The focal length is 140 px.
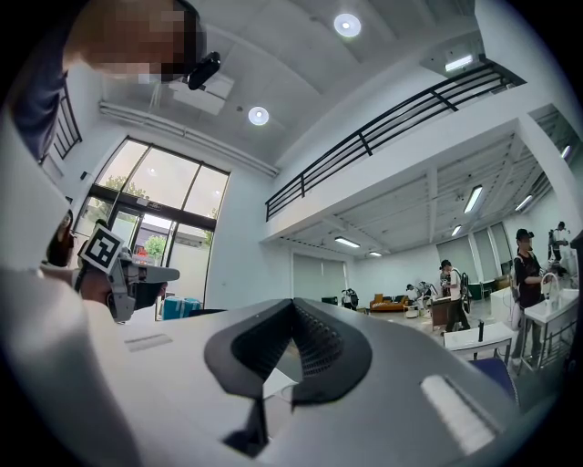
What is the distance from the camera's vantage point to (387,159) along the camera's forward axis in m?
1.429

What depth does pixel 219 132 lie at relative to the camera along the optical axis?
11.177 ft

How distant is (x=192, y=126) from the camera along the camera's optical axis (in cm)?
286.5

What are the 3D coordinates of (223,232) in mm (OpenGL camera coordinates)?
(-1704, -12, -3145)

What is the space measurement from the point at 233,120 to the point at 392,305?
864.3 centimetres

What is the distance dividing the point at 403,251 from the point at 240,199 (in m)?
6.525

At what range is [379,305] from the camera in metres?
4.818

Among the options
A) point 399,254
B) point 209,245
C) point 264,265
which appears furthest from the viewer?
point 399,254

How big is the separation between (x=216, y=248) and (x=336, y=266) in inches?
183.62

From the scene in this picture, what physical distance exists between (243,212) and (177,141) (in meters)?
2.830

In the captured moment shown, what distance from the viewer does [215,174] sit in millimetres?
3624

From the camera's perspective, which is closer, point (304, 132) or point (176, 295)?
point (176, 295)

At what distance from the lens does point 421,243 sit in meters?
4.348

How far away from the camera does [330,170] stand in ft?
8.071

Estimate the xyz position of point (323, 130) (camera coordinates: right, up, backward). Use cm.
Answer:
(76.9, 254.0, -296.6)

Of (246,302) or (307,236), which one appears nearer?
(246,302)

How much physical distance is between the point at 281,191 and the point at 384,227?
2943 millimetres

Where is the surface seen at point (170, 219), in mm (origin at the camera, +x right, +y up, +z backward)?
(-2849, 285, -2562)

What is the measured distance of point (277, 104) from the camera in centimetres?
301.8

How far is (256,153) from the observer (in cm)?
414.7

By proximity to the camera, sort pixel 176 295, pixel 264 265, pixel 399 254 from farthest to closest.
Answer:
pixel 399 254
pixel 264 265
pixel 176 295

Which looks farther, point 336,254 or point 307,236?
point 336,254

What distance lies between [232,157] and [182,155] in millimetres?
1527
